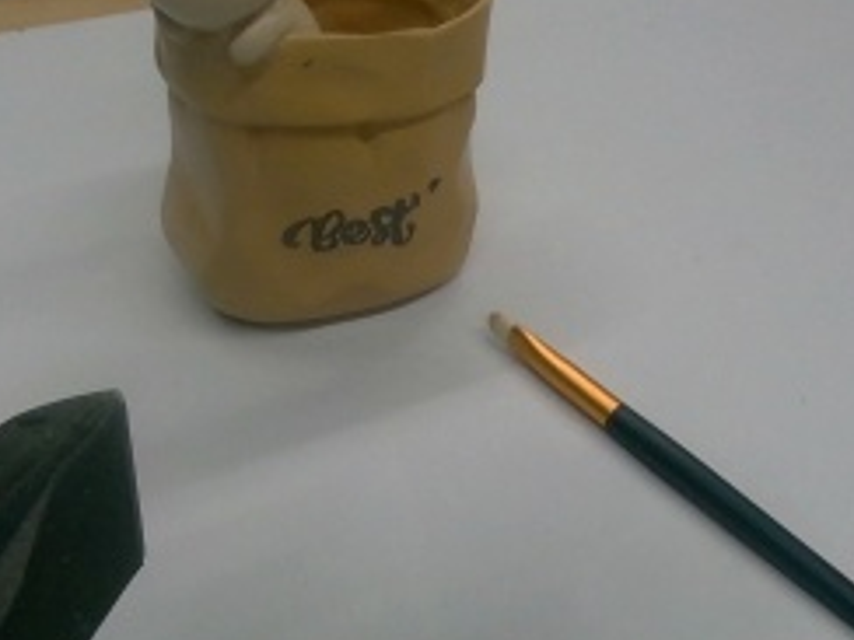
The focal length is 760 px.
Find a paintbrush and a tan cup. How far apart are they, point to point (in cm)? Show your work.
Paintbrush: pixel (673, 463), depth: about 17.1 cm
Tan cup: pixel (316, 204), depth: about 17.1 cm
Gap in the image plane: about 9.9 cm
Depth gap = 17.1 - 17.1 = 0.0 cm
Straight-line distance = sqrt(gap in the image plane^2 + depth gap^2) = sqrt(9.9^2 + 0.0^2) = 9.9 cm
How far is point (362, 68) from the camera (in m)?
0.153
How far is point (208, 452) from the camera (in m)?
0.172
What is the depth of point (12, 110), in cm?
27.0
